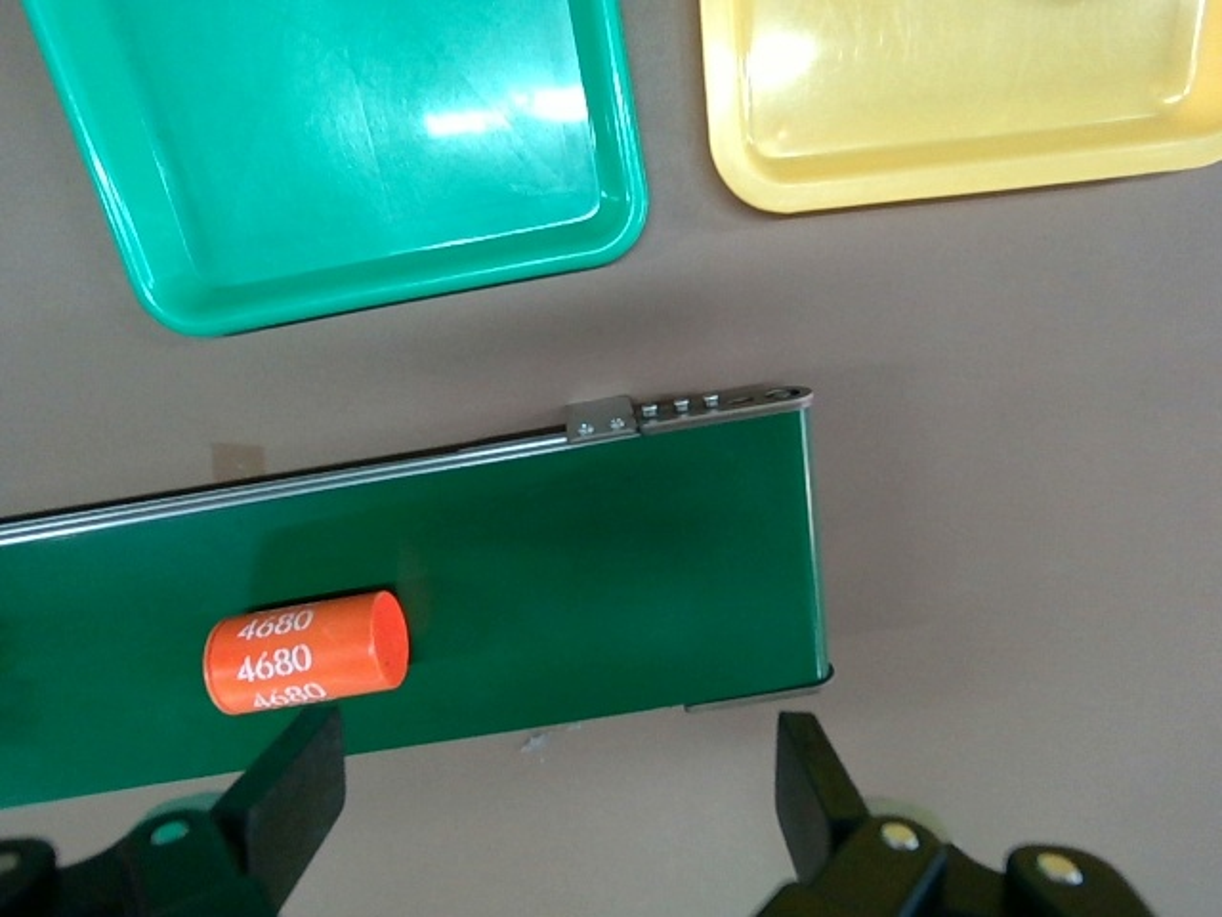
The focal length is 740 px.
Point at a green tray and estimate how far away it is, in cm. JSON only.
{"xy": [298, 161], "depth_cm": 35.9}
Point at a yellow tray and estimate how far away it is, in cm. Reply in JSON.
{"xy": [846, 104], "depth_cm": 35.7}
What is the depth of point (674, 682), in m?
0.383
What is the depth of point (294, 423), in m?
0.404
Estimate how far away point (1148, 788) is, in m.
0.506
